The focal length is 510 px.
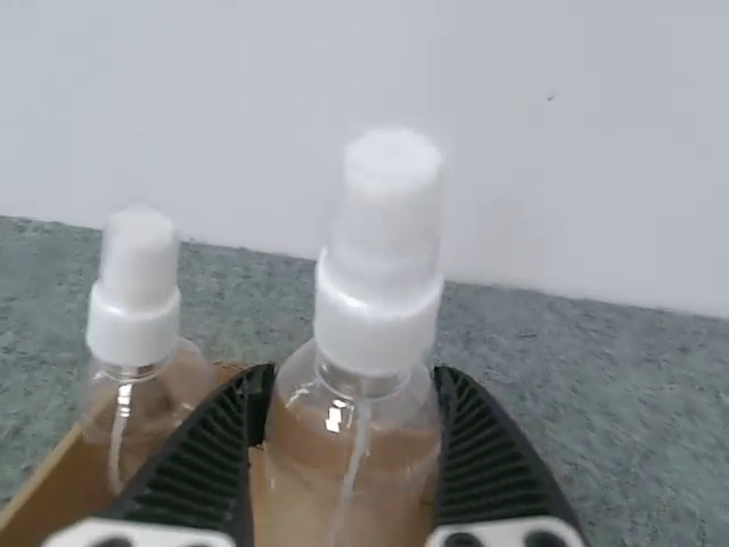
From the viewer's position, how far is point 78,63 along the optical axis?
1.063 ft

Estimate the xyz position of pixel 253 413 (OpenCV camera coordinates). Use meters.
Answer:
(-0.026, 0.030, 0.113)

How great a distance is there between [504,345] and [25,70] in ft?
1.19

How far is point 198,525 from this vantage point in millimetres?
79

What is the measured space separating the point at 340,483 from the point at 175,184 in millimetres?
317

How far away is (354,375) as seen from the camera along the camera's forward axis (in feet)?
0.36

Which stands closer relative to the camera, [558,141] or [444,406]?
[444,406]

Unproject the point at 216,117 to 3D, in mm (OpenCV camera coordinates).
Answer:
(-103, -103, 340)

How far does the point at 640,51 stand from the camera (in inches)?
11.49

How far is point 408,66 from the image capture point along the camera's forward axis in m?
0.31

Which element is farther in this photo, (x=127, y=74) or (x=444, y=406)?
(x=127, y=74)

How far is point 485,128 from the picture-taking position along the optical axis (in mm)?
330

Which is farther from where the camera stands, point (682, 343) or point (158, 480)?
point (682, 343)

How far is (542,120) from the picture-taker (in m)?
0.33

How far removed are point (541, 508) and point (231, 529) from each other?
5.0 cm

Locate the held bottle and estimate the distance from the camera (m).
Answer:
(359, 423), 0.113 m

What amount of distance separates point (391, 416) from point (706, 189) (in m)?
0.34

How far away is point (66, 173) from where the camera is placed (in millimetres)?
382
